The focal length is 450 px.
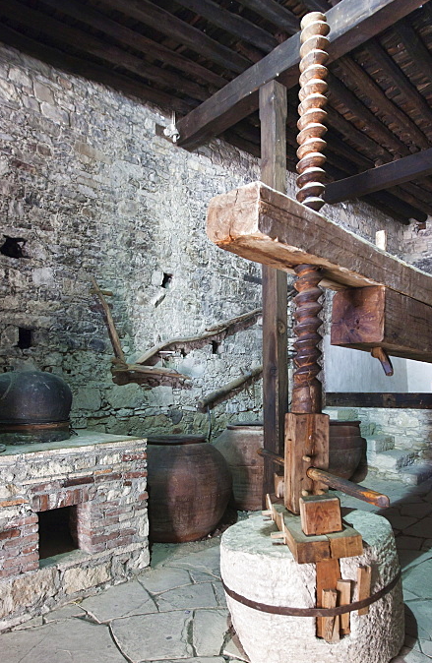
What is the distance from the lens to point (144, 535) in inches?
127

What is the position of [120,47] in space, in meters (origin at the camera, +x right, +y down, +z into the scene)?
(-0.93, -2.83, 4.93)

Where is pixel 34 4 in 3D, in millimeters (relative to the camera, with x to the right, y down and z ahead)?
(-1579, -2876, 4453)

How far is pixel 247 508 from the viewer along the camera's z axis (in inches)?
174

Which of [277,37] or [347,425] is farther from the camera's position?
[347,425]

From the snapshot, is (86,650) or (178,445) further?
(178,445)

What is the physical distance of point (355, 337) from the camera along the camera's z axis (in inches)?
96.1

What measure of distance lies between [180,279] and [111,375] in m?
1.53

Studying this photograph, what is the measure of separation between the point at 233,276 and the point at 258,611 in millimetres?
4898

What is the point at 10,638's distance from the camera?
2.45m

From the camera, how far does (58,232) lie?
4.91 m

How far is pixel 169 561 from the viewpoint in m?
3.39

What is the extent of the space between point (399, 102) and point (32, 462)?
5.17 meters

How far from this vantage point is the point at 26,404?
3232mm

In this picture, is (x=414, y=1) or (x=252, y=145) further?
(x=252, y=145)

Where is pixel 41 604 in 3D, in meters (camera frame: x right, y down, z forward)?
(-1.05, 1.66, 2.70)

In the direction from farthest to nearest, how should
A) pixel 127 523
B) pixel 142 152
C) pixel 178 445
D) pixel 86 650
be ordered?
pixel 142 152
pixel 178 445
pixel 127 523
pixel 86 650

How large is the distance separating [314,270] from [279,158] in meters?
2.19

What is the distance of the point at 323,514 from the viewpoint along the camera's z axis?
201 centimetres

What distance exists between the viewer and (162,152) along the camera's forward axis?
5830 millimetres

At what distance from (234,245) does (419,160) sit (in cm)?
468

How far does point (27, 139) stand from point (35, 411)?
9.73ft

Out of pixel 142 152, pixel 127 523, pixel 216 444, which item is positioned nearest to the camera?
pixel 127 523
